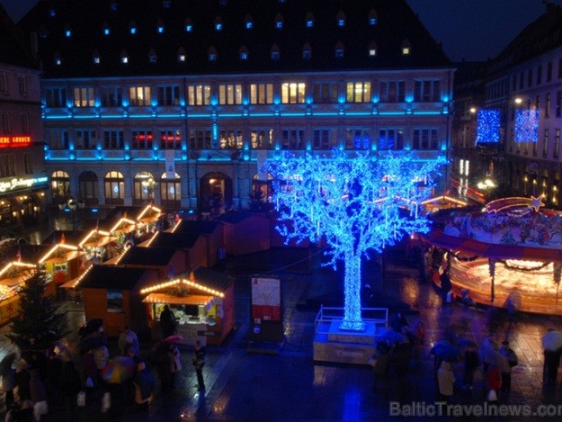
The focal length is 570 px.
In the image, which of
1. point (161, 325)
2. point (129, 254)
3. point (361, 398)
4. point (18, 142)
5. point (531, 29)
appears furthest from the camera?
point (531, 29)

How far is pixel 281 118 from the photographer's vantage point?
1846 inches

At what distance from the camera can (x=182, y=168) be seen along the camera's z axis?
48941 millimetres

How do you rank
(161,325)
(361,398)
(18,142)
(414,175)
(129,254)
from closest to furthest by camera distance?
(361,398)
(161,325)
(129,254)
(414,175)
(18,142)

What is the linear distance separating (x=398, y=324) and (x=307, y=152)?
30308 mm

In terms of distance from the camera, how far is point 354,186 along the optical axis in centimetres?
2443

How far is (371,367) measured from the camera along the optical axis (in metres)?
17.2

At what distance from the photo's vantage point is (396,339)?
16.0 m

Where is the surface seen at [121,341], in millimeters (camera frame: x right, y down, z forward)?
(-4580, 3752, 16374)

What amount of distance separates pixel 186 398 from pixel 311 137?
110 feet

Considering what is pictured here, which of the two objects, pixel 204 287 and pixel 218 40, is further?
pixel 218 40

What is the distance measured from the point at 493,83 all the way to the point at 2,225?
56.1m

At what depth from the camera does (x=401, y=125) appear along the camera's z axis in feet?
149

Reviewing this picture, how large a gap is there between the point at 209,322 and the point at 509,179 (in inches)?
1842

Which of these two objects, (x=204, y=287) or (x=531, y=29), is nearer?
(x=204, y=287)

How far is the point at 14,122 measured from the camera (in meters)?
41.7

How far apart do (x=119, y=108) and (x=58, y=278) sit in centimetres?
2689

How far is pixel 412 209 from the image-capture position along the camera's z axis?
35.5 meters

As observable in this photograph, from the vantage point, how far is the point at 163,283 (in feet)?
63.4

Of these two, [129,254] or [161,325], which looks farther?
[129,254]

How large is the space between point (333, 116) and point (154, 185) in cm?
1588

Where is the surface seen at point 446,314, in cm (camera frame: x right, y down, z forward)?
(638, 399, 2205)

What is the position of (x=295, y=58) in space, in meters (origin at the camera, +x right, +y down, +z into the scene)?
(1.18, -12.54, 46.79)
